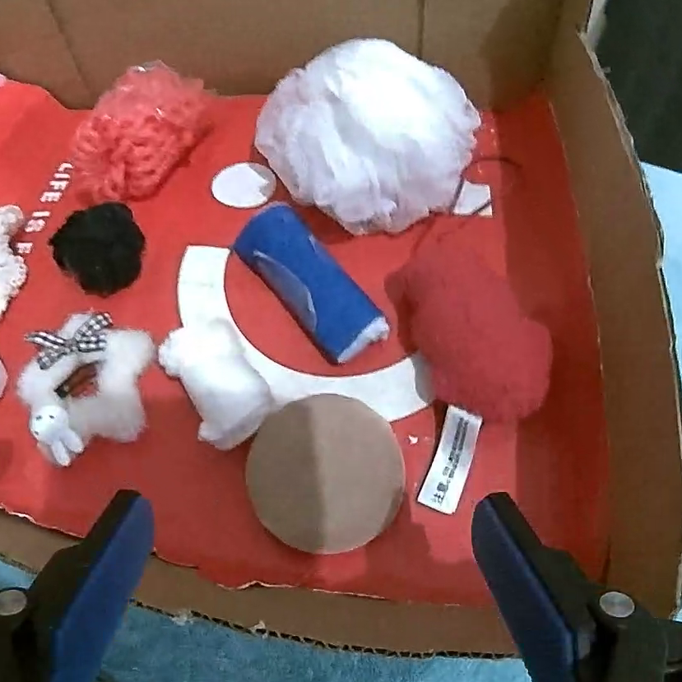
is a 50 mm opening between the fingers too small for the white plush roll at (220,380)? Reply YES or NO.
NO
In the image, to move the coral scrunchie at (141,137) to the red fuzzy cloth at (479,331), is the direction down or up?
down
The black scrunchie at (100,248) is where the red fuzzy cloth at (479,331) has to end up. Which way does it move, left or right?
left
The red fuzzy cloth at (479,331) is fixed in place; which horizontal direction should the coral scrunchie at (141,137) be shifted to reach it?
right
